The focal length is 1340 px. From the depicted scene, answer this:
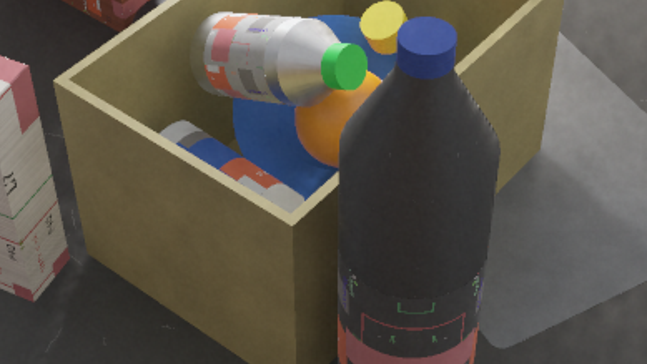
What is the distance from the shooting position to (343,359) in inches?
33.01

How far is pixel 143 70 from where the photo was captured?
0.92m

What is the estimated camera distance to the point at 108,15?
3.768 ft

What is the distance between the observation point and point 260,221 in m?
0.79

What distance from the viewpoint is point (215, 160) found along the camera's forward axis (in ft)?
2.99

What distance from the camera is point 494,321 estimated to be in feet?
3.07

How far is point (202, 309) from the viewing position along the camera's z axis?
91.1 cm
